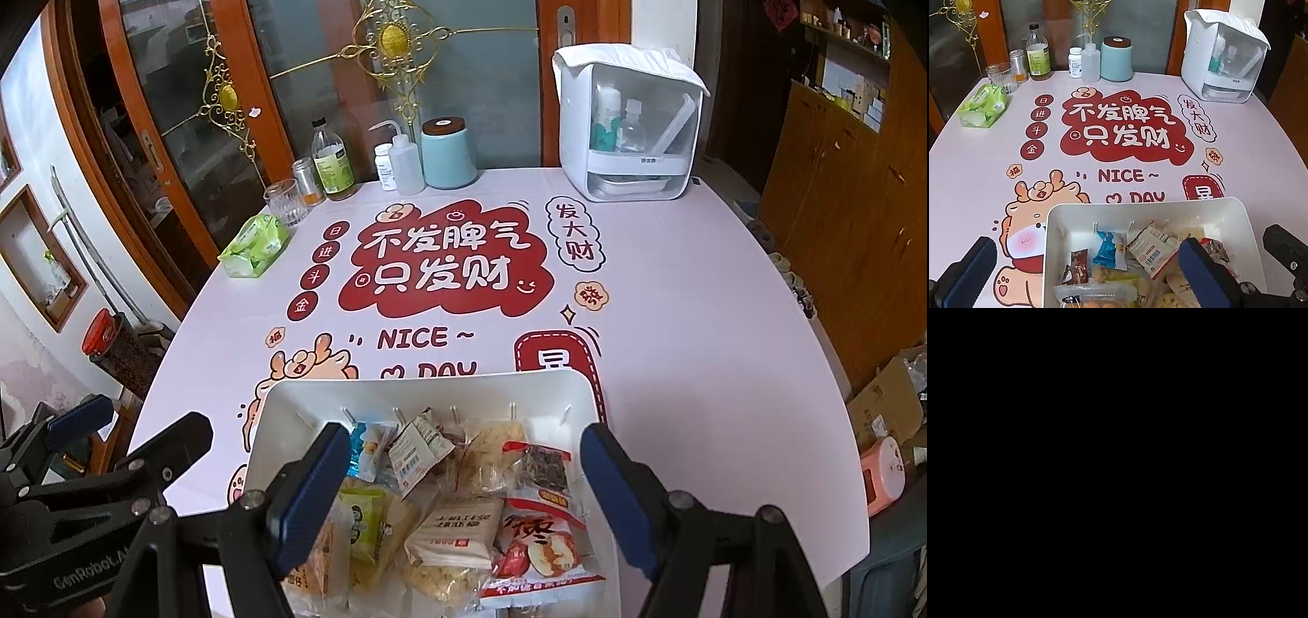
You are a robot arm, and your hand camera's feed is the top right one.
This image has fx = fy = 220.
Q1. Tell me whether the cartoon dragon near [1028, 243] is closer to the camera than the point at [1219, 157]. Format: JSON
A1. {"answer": true}

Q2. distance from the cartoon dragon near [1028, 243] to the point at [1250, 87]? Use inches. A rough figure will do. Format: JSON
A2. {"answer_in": 32}

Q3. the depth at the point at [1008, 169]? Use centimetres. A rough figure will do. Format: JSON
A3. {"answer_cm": 43}

